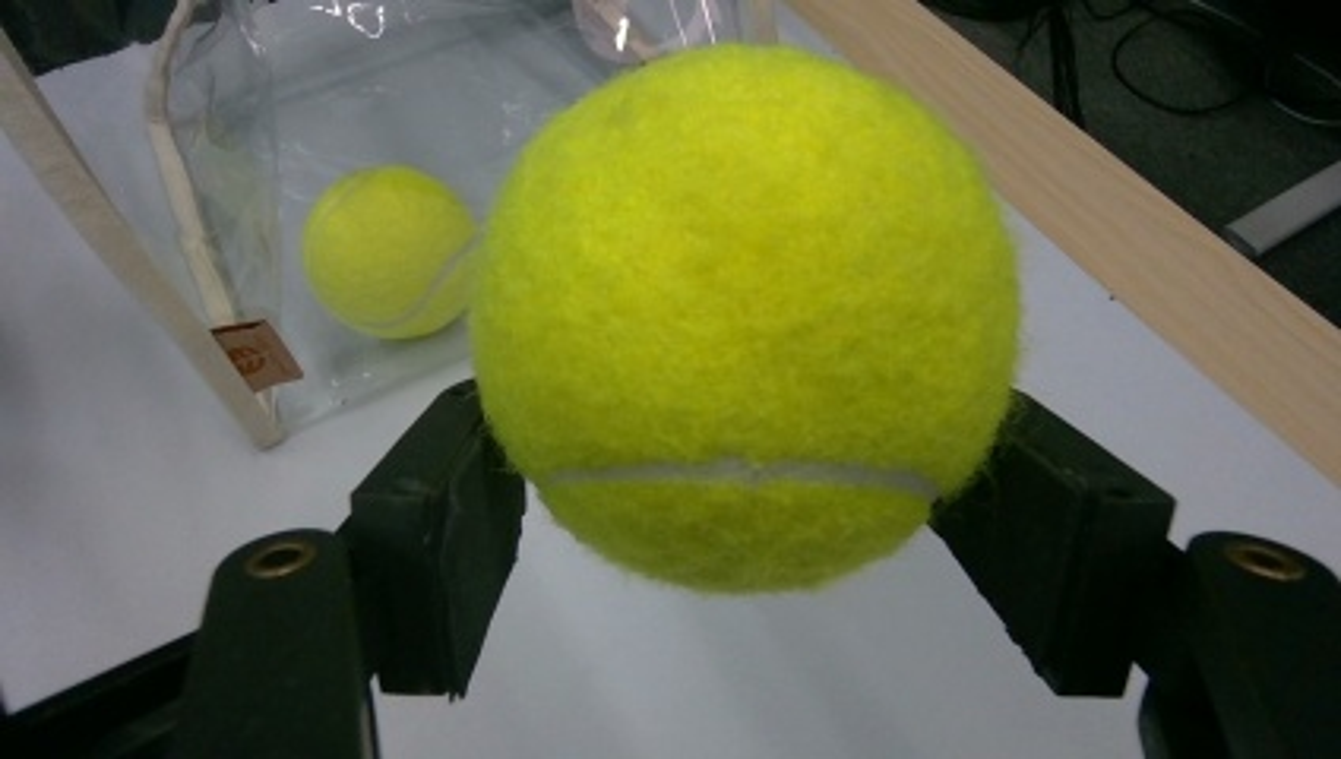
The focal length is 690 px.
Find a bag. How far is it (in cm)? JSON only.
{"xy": [412, 96], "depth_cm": 36.5}
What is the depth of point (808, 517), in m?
0.064
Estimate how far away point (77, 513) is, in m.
0.254
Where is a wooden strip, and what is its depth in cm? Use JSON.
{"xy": [1108, 222], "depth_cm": 35.1}
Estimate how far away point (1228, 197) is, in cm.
118.4
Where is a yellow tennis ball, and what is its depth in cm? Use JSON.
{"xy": [744, 317], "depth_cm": 5.9}
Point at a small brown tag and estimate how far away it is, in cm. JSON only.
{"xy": [251, 358], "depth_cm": 23.9}
